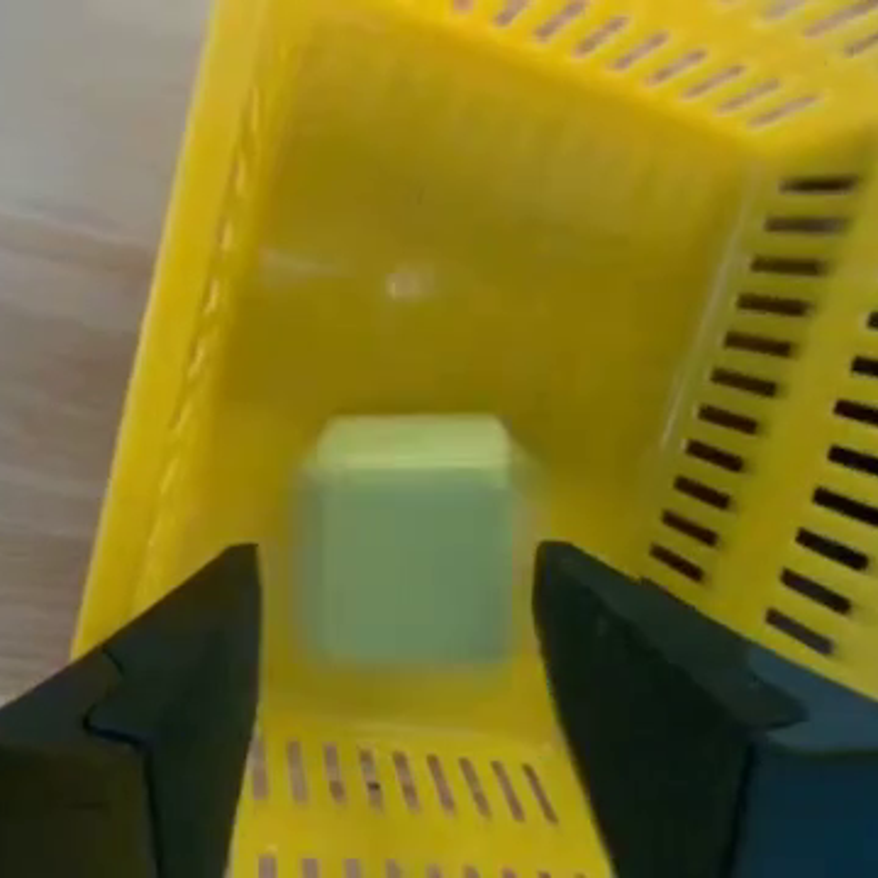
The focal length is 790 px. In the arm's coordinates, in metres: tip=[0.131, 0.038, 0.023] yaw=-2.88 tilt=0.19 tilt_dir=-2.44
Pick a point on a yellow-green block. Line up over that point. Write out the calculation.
Yellow-green block: pixel (408, 537)
Spot straight below the gripper: (409, 573)
Gap right in the picture ~ 0.000 m
Gap up in the picture ~ 0.005 m
Picture right, in the arm's axes = (cos(yaw), sin(yaw)) = (cos(-2.88), sin(-2.88)) = (-0.966, -0.259)
Picture up, in the arm's axes = (-sin(yaw), cos(yaw)) = (0.259, -0.966)
Move = gap right * picture right + gap up * picture up = 0.000 * (-0.966, -0.259) + 0.005 * (0.259, -0.966) = (0.001, -0.005) m
Goal = tip + move = (0.131, 0.038) + (0.001, -0.005) = (0.132, 0.033) m
Length of the move = sqrt(0.001**2 + (-0.005)**2) = 0.005 m
Lined up already (within 0.02 m)? 0.005 < 0.02, so yes
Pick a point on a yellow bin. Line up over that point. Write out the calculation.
Yellow bin: pixel (806, 269)
Spot straight below the gripper: (409, 573)
Gap right in the picture ~ 0.077 m
Gap up in the picture ~ 0.039 m
Picture right, in the arm's axes = (cos(yaw), sin(yaw)) = (cos(-2.88), sin(-2.88)) = (-0.966, -0.259)
Picture up, in the arm's axes = (-sin(yaw), cos(yaw)) = (0.259, -0.966)
Move = gap right * picture right + gap up * picture up = 0.077 * (-0.966, -0.259) + 0.039 * (0.259, -0.966) = (-0.064, -0.058) m
Goal = tip + move = (0.131, 0.038) + (-0.064, -0.058) = (0.067, -0.020) m
Length of the move = sqrt((-0.064)**2 + (-0.058)**2) = 0.086 m
Lined up already (within 0.02 m)? 0.086 >= 0.02, so no
